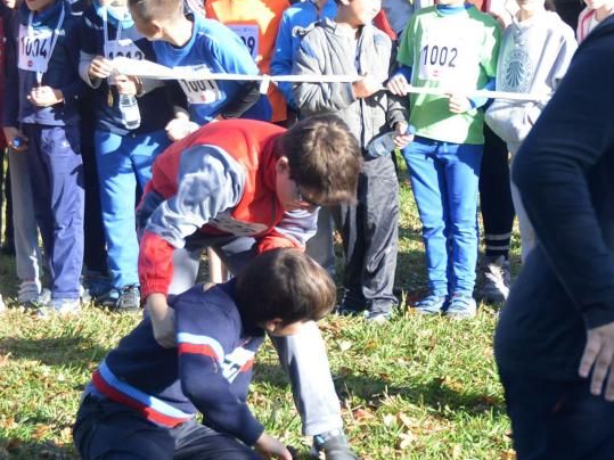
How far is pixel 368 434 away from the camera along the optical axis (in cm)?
579

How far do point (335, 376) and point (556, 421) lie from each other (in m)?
3.66

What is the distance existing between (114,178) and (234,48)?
113cm

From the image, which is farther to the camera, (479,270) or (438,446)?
(479,270)

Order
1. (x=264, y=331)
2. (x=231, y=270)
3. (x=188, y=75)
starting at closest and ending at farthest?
(x=264, y=331)
(x=231, y=270)
(x=188, y=75)

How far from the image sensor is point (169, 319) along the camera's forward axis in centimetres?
466

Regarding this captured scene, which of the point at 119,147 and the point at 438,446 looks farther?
the point at 119,147

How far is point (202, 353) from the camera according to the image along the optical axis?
4480mm

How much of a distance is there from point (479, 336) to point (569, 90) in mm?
4500

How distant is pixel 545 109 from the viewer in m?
2.97

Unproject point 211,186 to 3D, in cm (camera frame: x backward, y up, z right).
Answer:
(-487, 16, -34)

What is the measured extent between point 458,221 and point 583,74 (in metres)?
4.96

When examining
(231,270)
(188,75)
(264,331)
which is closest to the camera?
(264,331)

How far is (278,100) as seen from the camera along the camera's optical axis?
26.4 ft

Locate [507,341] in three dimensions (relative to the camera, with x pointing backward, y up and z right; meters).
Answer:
(-3.14, -0.26, 0.46)

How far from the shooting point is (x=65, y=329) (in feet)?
25.2

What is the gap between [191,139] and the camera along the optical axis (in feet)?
17.1

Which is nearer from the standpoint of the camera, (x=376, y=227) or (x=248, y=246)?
(x=248, y=246)

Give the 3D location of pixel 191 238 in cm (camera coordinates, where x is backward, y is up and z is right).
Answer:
(-543, -3, -45)

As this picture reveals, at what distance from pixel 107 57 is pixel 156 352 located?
3.68m

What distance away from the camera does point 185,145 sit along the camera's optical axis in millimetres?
5244

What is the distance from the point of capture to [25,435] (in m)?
5.77

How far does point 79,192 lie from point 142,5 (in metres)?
1.33
